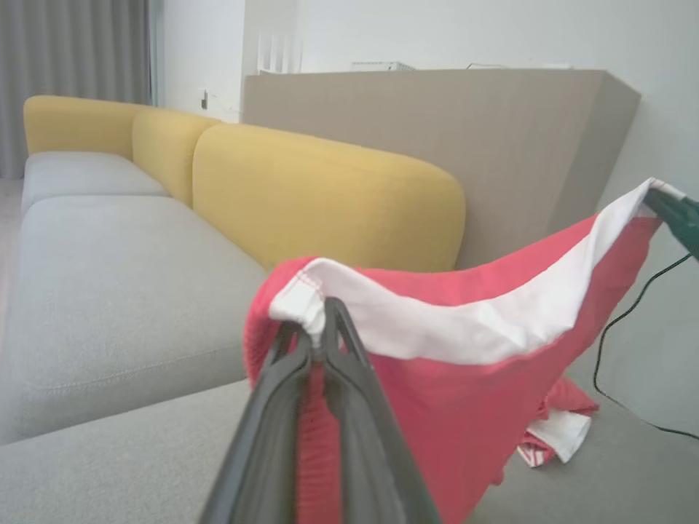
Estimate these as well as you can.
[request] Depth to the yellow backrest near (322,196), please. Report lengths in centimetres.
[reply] 80.2 cm
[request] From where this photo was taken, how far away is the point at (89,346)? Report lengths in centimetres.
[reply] 51.4 cm
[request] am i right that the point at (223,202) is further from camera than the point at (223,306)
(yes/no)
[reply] yes
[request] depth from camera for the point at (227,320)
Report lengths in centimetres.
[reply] 65.8 cm
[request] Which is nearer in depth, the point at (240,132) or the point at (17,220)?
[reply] the point at (240,132)
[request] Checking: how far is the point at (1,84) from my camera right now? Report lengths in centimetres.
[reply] 236.7 cm
